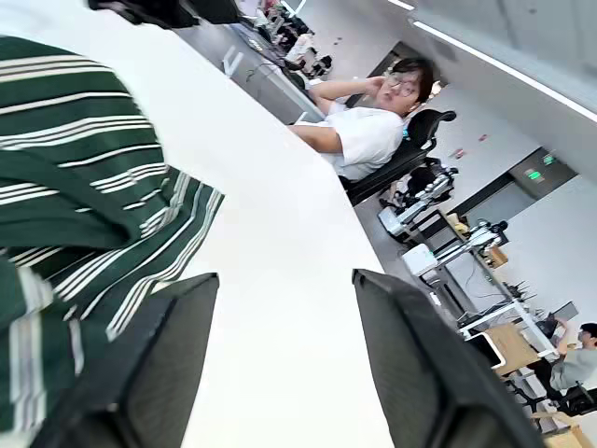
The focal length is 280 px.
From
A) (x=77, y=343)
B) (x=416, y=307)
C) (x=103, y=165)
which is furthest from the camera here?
(x=103, y=165)

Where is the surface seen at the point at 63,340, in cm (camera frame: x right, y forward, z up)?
(-11.2, 13.7, -4.6)

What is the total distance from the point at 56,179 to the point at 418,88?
1.196 metres

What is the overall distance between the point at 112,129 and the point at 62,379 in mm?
185

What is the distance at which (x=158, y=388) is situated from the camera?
0.201 feet

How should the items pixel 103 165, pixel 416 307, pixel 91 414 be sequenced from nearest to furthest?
1. pixel 91 414
2. pixel 416 307
3. pixel 103 165

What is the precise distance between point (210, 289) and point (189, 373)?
27 mm

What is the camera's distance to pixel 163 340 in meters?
0.064

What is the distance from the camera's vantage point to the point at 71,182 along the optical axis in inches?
6.94

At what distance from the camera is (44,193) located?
6.35 inches

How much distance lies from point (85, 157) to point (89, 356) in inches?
5.51

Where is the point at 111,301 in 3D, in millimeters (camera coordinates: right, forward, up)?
(-105, 163, -32)

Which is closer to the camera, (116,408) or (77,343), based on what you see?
(116,408)

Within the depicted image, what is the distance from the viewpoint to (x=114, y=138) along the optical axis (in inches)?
8.76

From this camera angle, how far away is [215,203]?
304 mm

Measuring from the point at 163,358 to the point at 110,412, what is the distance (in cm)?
1.6

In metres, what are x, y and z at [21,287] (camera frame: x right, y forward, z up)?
(-0.126, 0.129, -0.020)

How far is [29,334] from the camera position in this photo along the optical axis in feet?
0.418

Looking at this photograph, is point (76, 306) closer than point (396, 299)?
No

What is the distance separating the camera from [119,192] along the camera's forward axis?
0.686 feet

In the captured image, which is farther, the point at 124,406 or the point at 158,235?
the point at 158,235

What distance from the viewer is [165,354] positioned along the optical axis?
0.212 feet

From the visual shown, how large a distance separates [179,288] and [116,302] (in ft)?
0.363
